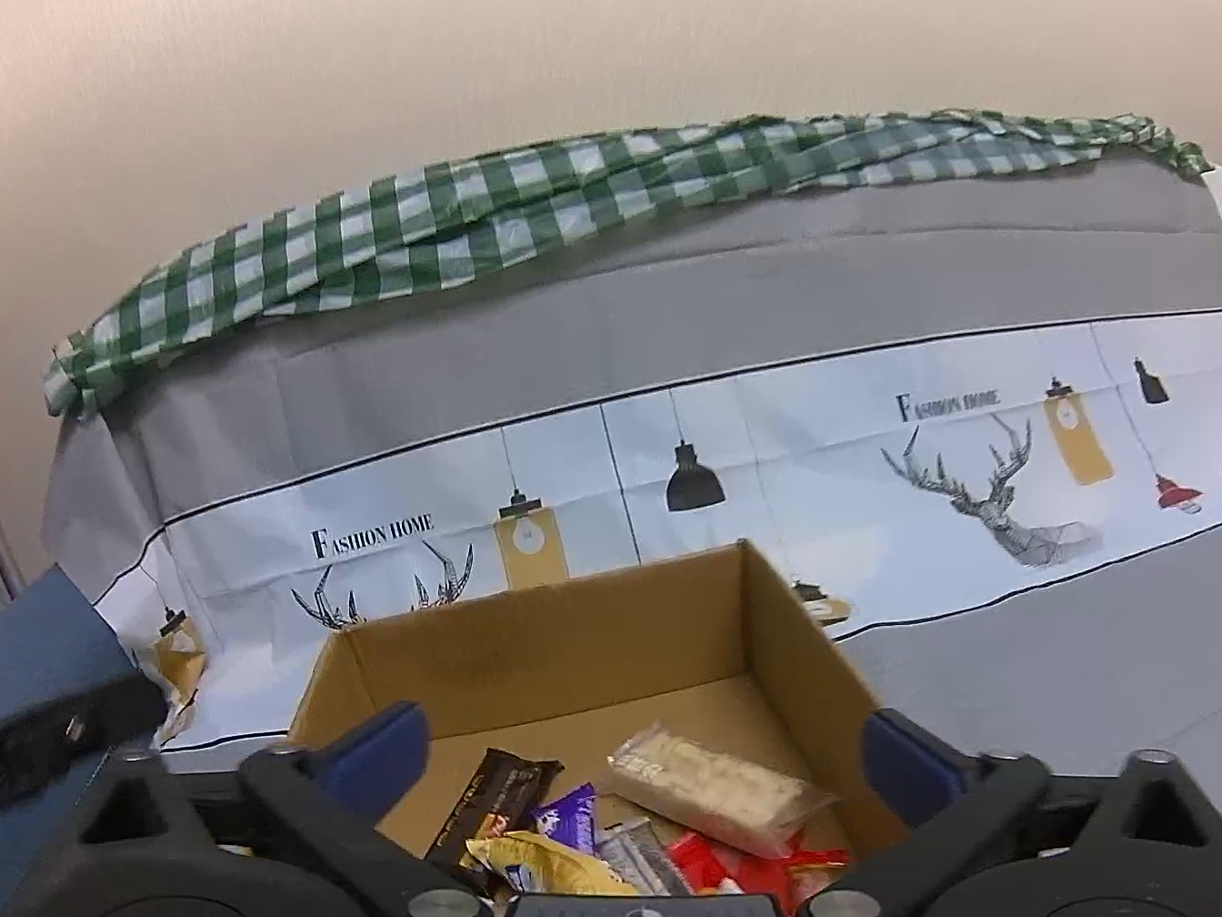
- What would you say the width of the pale rice-crisp bar near (716, 782) is? I need it in inches. A rough figure will do. Leave out the unit.
= 2
- Which one's nearer, the dark chocolate bar near (497, 796) or the grey sofa cover?
= dark chocolate bar
- Determine the distance from the silvery stick pack near (643, 855) to the open cardboard box near (562, 659). I need it in inches. A rough figure will do. Leave out the unit.
= 6
